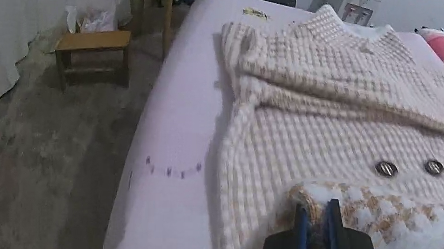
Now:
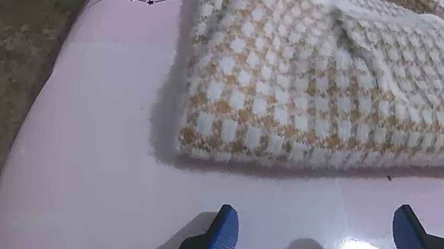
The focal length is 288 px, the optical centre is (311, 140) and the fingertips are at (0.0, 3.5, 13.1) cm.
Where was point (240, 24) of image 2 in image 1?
[249, 197]
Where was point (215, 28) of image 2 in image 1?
[233, 199]
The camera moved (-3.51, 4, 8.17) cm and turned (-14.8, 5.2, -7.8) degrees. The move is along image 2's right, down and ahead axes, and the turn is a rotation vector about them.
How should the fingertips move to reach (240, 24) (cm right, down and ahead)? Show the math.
Same point in image 1: (249, 197)
Lens distortion: too large to triangulate
Depth ~ 13.8 cm
Right of the camera ~ -3.7 cm
Down from the camera ~ -6.0 cm
Offset = (right, down, depth) - fingertips = (-3.7, -6.0, 13.8) - (0.0, 3.5, 13.1) = (-3.7, -9.5, 0.7) cm
Between the fingers? no
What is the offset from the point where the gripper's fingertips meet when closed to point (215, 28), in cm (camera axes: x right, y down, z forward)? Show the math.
Same point in image 1: (233, 199)
Lens distortion: too large to triangulate
Depth ~ 14.4 cm
Right of the camera ~ -5.3 cm
Down from the camera ~ -6.2 cm
Offset = (right, down, depth) - fingertips = (-5.3, -6.2, 14.4) - (0.0, 3.5, 13.1) = (-5.3, -9.7, 1.3) cm
Between the fingers? no
